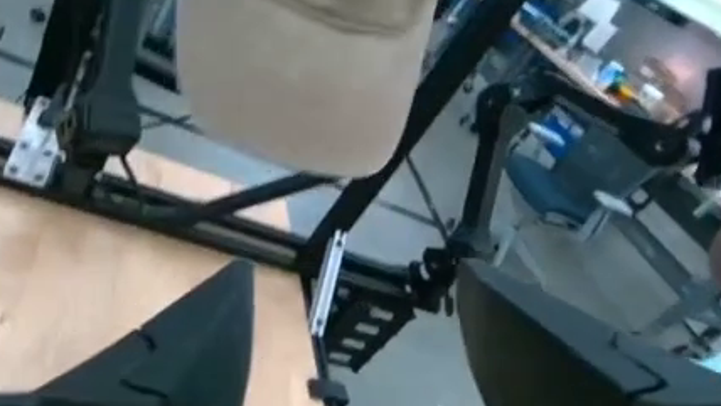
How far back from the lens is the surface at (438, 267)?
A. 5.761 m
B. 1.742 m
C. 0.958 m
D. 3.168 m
C
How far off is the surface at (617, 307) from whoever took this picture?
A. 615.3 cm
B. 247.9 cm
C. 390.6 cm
C
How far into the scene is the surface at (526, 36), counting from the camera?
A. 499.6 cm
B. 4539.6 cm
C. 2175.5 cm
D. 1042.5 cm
A
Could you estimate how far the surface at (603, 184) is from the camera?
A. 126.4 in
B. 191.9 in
A
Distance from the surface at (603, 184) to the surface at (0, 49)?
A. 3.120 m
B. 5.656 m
A
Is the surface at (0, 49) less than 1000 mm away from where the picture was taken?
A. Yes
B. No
B
